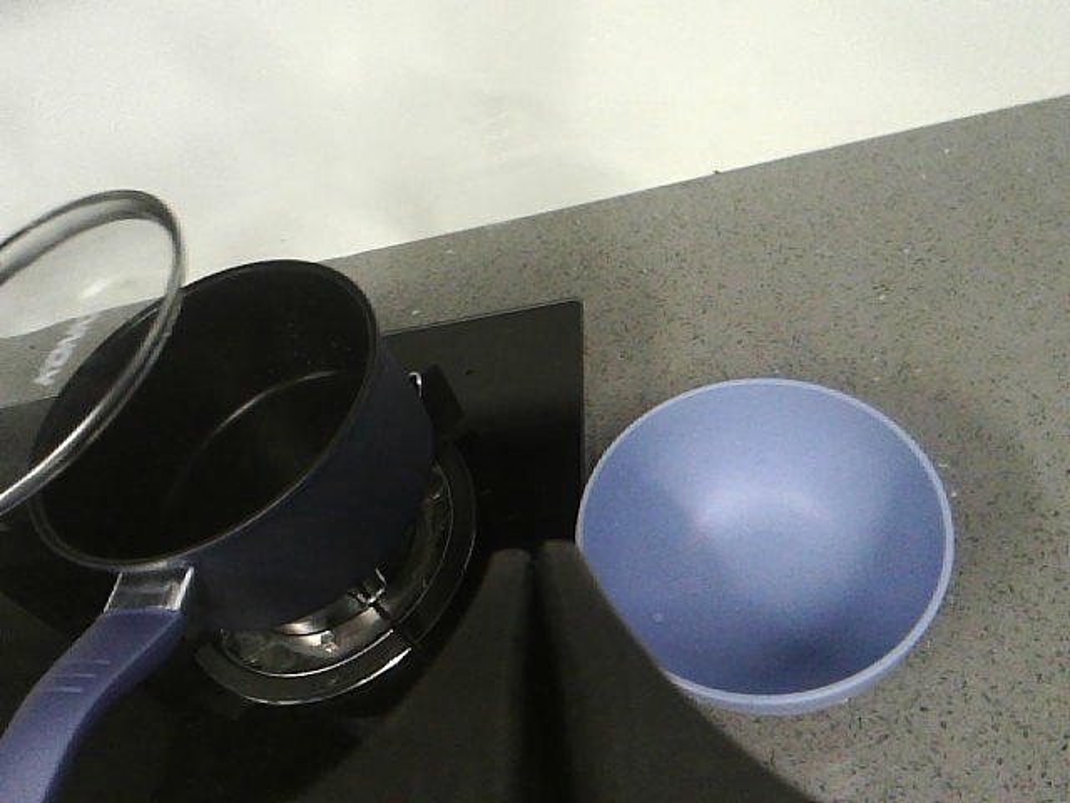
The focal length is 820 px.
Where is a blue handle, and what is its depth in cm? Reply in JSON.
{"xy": [127, 643], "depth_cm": 30.4}
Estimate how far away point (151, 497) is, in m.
0.413
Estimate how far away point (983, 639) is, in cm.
35.4
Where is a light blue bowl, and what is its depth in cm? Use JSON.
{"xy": [766, 534], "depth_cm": 40.2}
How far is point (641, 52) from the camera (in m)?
0.527
